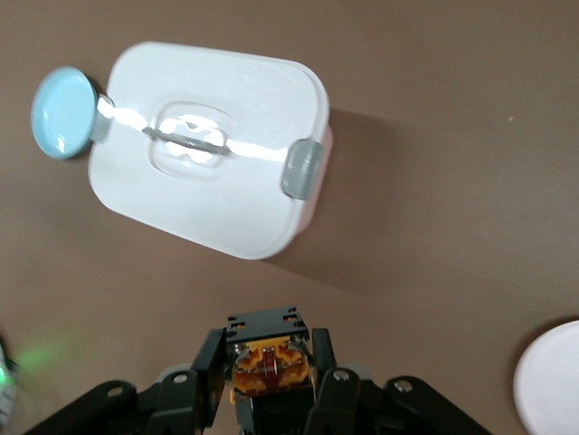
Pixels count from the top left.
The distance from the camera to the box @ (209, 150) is 42.9 cm.
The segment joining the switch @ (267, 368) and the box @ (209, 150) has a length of 33.9 cm.
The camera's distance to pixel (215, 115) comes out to 43.1 cm.
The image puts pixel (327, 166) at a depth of 53.5 cm.
